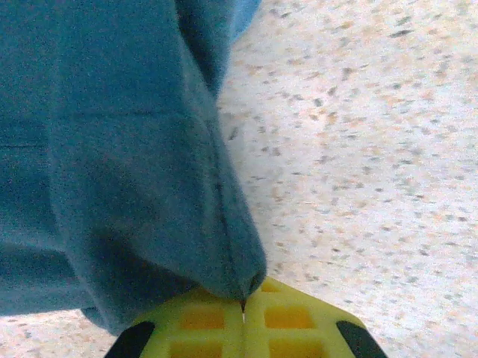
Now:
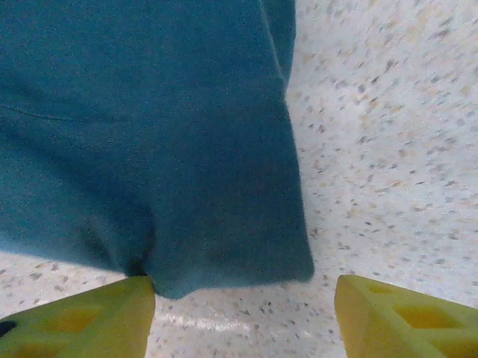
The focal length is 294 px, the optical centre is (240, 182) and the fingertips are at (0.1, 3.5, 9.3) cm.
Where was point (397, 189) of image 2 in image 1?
[365, 210]
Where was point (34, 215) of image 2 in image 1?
out of view
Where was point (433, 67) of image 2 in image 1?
[393, 72]
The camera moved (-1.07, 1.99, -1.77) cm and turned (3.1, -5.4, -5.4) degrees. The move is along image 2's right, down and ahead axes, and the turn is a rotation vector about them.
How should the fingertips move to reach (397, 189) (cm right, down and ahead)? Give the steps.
Same point in image 1: (365, 210)
Lens distortion: small
Corrected for the turn = (365, 210) rotated by (-3.1, 5.4, 5.4) degrees = (396, 241)
Disparity in y = 241 − 189 = 52 px
Pixels from centre = 241 − 182 = 59 px
Depth = (focal length × move down − pixels from centre × move ahead) ÷ disparity = (294 × 1.99 − 59 × (-1.77)) ÷ 52 = (585.06 − (-104.43)) ÷ 52 = 689.49 ÷ 52 = 13.3 cm
Right of the camera ≈ 7.3 cm
Down from the camera ≈ 0.4 cm
From the fingertips = (right, down, depth) − fingertips = (7.3, 0.4, 13.3) − (0.1, 3.5, 9.3) = (7.2, -3.1, 4.0) cm
Between the fingers? no
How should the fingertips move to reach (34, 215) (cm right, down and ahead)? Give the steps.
Same point in image 1: out of view, so can't triangulate
Depth by eye ≈ 11.7 cm
Right of the camera = (x − centre x) × depth ÷ focal length = (34 − 240) × 11.7 ÷ 294 = -8.2 cm
Down from the camera = (y − centre y) × depth ÷ focal length = (215 − 182) × 11.7 ÷ 294 = 1.3 cm
From the fingertips = (right, down, depth) − fingertips = (-8.2, 1.3, 11.7) − (0.1, 3.5, 9.3) = (-8.3, -2.2, 2.4) cm
Between the fingers? no
